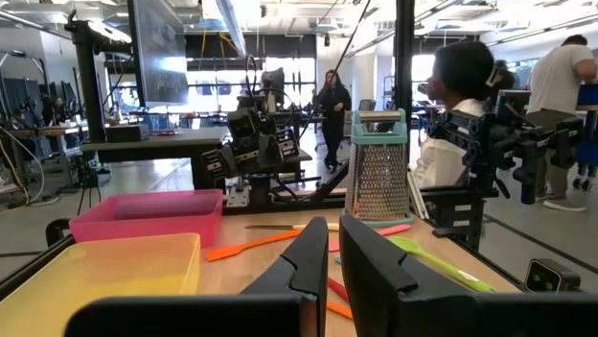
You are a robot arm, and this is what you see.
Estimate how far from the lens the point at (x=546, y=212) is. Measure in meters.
2.83 m

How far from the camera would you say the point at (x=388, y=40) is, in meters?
4.78 m

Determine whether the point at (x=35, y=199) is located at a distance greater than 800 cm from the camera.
no

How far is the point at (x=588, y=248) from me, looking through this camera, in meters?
2.18 m

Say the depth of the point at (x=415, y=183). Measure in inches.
28 in

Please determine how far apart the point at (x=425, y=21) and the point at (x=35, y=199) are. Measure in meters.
5.90 m

